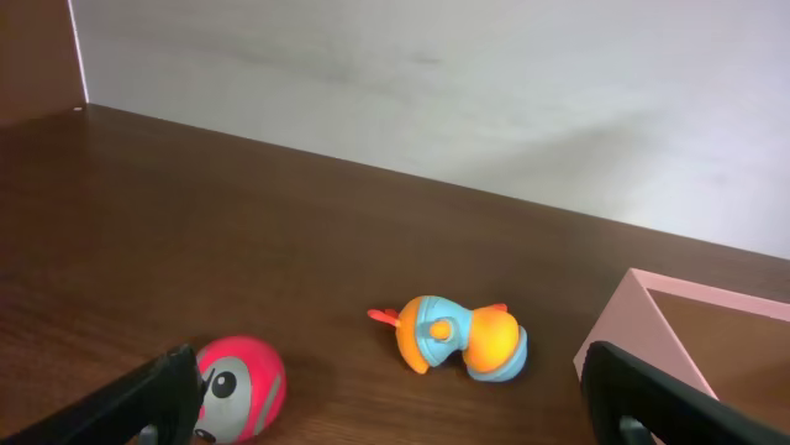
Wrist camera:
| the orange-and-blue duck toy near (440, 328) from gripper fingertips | 19.4 cm. |
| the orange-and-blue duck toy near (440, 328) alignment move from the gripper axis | Right: 3.1 cm, down: 11.8 cm. |
